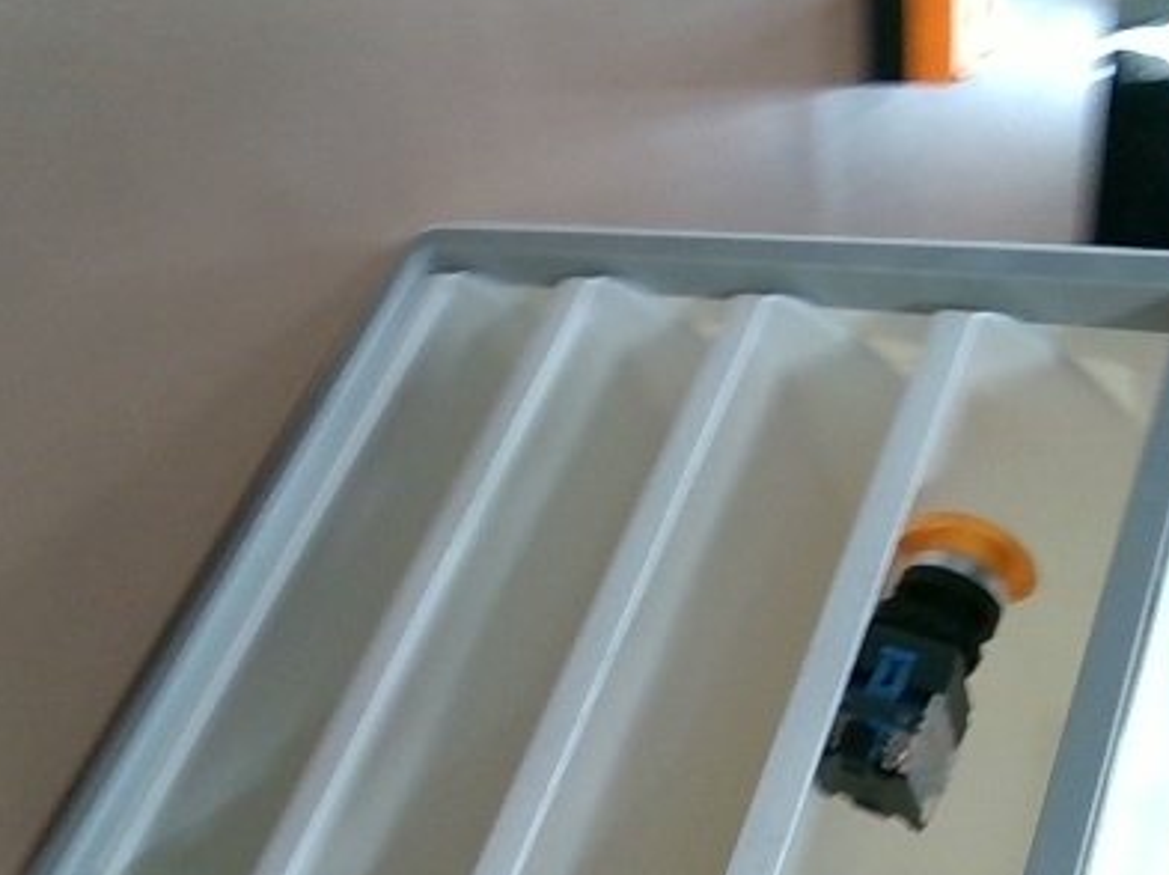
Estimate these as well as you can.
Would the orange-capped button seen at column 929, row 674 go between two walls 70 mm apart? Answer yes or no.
Yes
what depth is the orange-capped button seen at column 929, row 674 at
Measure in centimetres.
28.9 cm
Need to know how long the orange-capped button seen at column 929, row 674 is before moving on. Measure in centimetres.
8.4 cm
